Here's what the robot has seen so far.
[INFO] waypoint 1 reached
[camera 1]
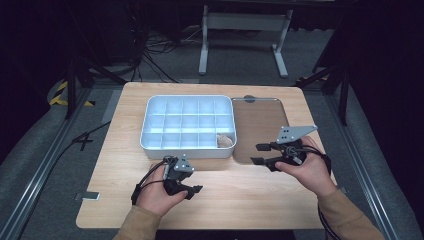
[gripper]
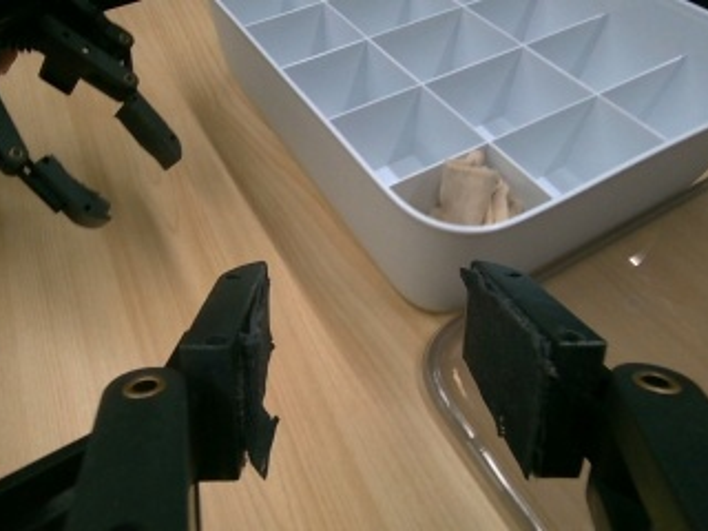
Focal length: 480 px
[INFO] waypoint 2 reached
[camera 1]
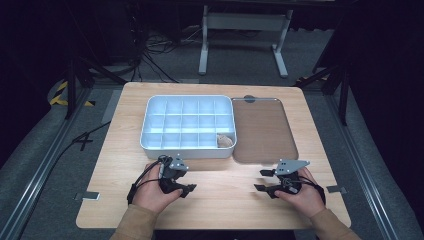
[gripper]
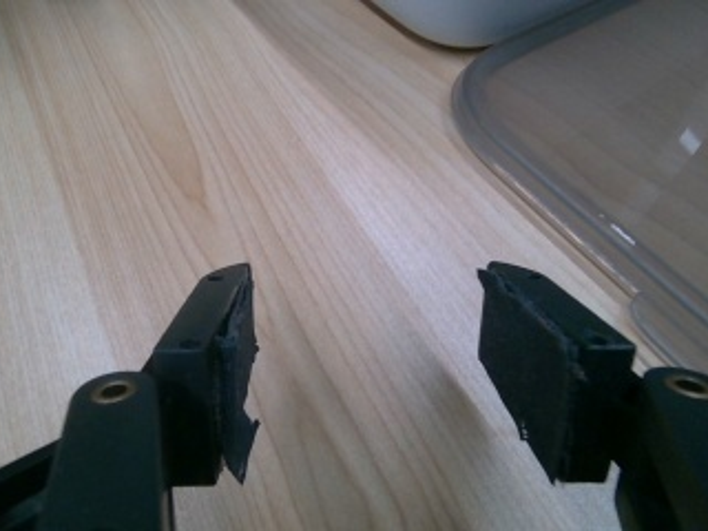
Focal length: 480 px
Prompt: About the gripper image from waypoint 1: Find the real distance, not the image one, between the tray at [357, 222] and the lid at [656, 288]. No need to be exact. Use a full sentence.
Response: The segment joining the tray at [357, 222] and the lid at [656, 288] has a length of 7 inches.

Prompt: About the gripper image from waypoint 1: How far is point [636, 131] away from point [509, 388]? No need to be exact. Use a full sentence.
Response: The estimated distance from point [509, 388] to point [636, 131] is 10 inches.

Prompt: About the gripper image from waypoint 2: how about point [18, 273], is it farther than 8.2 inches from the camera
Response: no

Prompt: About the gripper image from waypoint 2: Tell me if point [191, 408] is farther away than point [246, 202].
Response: no

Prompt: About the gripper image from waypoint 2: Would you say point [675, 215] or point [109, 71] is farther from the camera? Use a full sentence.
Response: For point [675, 215] versus point [109, 71], the deeper object is point [109, 71].

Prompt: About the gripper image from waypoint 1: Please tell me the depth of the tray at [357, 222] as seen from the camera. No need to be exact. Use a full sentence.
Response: The estimated depth of the tray at [357, 222] from the camera is 11 inches.

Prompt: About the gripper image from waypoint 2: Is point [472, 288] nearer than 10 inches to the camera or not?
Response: yes

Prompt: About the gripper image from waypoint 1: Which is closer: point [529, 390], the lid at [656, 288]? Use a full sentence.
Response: For point [529, 390] versus the lid at [656, 288], closer to the camera is point [529, 390].

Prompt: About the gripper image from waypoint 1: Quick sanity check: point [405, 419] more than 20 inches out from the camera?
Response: no

